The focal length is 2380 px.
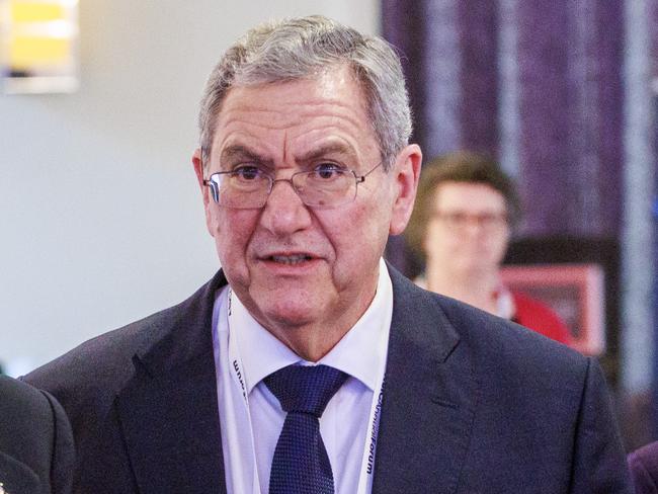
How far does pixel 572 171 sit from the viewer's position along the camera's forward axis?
7687mm

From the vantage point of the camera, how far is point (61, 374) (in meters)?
3.82

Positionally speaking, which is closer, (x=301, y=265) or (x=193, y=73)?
(x=301, y=265)

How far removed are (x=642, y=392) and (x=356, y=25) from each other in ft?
5.00

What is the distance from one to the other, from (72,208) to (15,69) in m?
0.54

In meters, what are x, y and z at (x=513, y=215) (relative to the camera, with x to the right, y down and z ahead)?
(0.58, -0.10, 7.48)

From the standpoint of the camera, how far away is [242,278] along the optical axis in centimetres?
361

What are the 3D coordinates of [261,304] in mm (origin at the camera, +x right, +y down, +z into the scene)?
(-101, 86, 3578)

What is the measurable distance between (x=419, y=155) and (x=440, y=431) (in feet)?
1.71

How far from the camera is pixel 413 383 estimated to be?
3807 mm

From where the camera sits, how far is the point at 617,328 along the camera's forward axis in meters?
7.64

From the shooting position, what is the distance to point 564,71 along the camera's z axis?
7.64m

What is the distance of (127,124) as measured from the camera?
8461 millimetres

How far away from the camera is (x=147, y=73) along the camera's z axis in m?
8.41

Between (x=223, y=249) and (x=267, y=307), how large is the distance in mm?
136

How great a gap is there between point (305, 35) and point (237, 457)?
0.66 meters

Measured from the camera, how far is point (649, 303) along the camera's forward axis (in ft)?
25.2

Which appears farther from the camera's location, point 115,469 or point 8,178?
point 8,178

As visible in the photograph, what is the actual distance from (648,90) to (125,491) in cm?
430

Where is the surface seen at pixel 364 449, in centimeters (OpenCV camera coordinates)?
(6, 31, 368)
